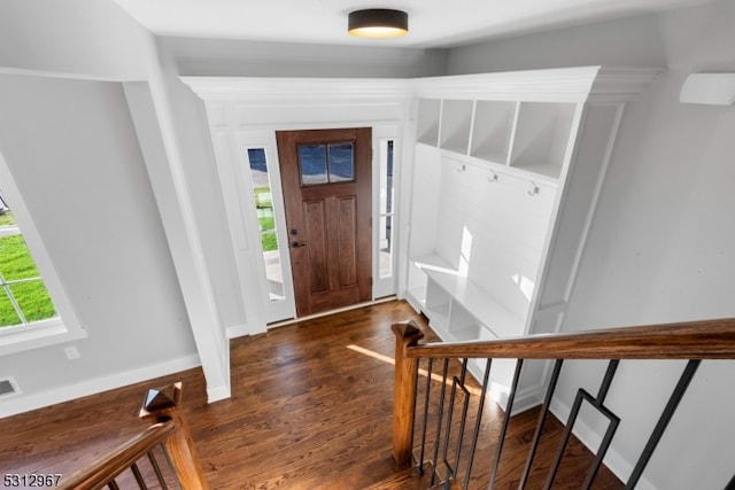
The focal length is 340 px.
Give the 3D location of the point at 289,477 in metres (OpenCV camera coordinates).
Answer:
(-0.48, 1.45, 2.15)

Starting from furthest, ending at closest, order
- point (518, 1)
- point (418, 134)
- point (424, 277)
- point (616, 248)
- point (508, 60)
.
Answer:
point (424, 277)
point (418, 134)
point (508, 60)
point (616, 248)
point (518, 1)

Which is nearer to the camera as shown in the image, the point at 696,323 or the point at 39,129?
the point at 696,323

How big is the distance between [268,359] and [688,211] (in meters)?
3.07

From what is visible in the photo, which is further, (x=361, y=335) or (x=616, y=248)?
(x=361, y=335)

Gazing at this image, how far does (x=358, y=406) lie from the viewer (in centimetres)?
264

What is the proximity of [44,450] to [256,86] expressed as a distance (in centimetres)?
293

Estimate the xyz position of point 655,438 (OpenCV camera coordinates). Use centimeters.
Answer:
(55, 37, 66)

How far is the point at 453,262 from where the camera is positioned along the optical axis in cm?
346

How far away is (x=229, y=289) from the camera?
126 inches

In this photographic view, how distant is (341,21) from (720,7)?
1650mm

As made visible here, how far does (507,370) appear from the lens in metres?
2.62

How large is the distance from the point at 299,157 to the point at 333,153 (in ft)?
1.02

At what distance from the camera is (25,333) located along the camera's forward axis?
250cm

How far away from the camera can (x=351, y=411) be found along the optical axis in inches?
102

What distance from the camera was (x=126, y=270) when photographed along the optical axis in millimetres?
2531

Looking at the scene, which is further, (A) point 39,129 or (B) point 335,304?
(B) point 335,304

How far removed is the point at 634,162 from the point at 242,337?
3.34 meters

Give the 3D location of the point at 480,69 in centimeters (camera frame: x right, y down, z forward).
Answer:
(90, -140, 274)

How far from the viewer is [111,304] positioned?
259 cm

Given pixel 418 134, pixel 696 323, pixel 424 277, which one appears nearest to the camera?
pixel 696 323

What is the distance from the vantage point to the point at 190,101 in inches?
99.2

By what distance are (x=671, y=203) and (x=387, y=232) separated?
7.77 feet
